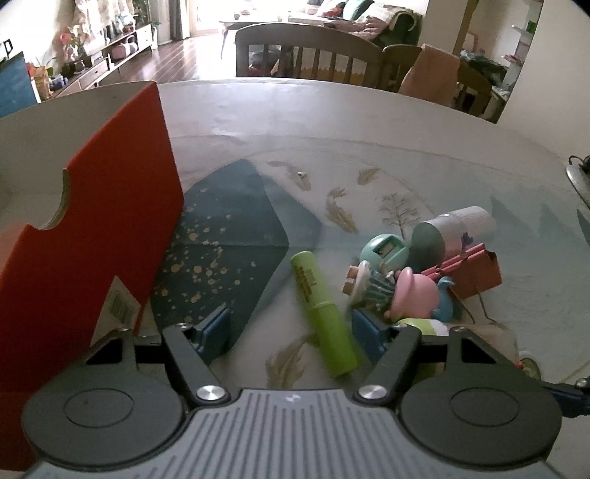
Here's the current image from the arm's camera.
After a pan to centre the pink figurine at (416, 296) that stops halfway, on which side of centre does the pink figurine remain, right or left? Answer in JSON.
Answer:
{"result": "right"}
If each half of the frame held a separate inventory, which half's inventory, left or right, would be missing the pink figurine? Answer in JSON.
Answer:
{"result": "left"}
